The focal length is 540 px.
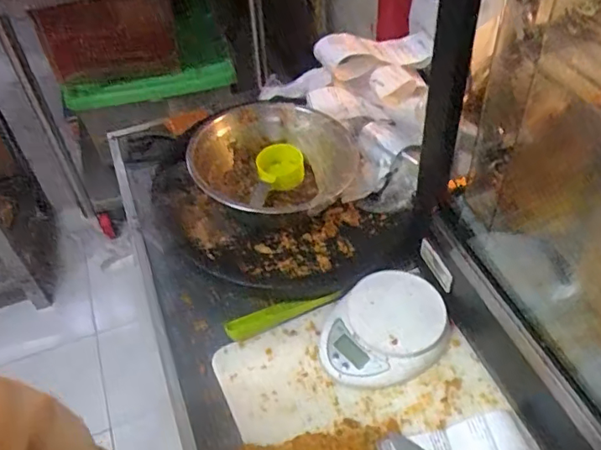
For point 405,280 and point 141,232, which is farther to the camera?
point 141,232

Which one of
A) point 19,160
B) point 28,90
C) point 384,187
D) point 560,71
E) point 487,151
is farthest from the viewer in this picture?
point 19,160

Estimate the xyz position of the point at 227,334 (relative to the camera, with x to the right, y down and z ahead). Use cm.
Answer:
(-8.3, 12.4, 61.5)

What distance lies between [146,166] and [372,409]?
0.50 meters

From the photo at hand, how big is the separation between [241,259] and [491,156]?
0.31 metres

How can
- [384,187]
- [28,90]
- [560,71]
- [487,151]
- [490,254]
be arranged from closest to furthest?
1. [560,71]
2. [487,151]
3. [490,254]
4. [384,187]
5. [28,90]

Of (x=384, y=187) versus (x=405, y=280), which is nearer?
(x=405, y=280)

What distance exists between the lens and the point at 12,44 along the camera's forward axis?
1528mm

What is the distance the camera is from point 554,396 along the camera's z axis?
568mm

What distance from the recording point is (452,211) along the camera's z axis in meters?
0.60

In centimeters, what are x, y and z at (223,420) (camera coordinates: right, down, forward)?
(-7.9, 20.1, 56.2)

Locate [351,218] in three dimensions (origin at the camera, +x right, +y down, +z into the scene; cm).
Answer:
(6.6, -0.8, 71.1)

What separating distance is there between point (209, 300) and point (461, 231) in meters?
0.30

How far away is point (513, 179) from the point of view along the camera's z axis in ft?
1.88

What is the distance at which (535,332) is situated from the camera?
0.59 m

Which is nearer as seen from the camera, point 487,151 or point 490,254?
point 487,151

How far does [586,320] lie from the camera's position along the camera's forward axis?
0.58 metres

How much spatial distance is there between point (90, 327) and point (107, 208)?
38.7 cm

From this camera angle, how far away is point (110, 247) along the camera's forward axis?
6.135ft

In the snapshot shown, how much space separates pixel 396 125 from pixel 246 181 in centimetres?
22.1

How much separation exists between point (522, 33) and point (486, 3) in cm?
5.5

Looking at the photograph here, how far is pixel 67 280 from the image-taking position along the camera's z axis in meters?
1.71

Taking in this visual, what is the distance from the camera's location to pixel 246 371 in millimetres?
587
